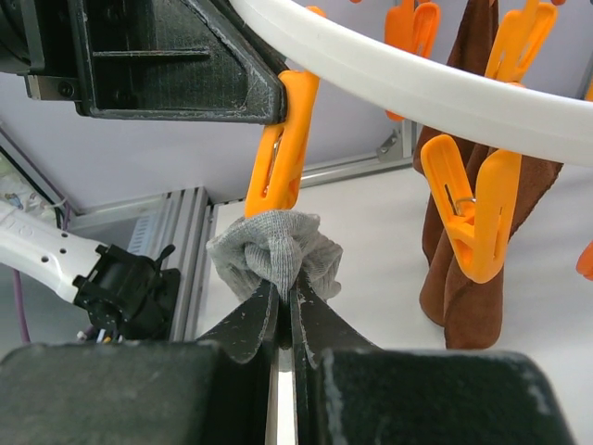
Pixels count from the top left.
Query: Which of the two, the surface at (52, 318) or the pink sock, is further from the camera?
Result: can't see any pink sock
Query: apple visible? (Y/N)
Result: N
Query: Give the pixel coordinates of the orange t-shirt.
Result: no orange t-shirt in this image
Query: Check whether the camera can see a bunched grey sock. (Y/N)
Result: Y
